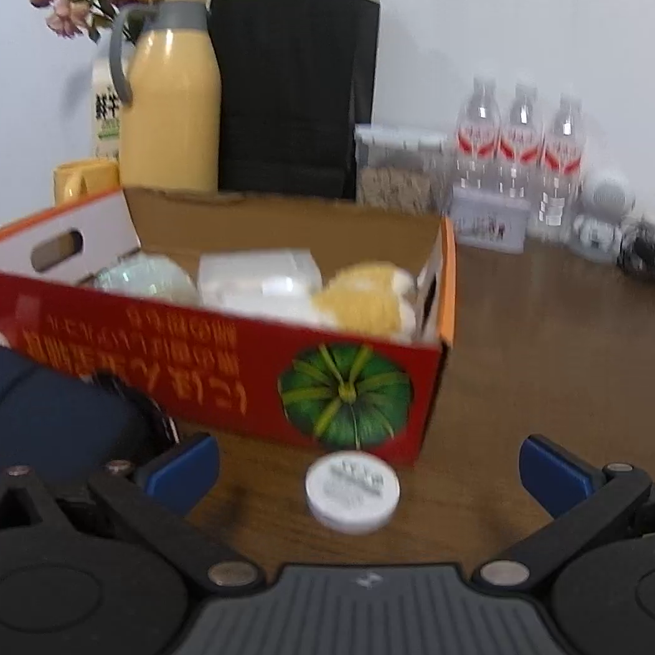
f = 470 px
How wide should I open the fingers to get around the white jar? Give it in centimetres. Leave out the unit.
Answer:
4.1
how far away is the red box from the camera in this shot
Give it in centimetres. Leave out the unit.
Answer:
20.1
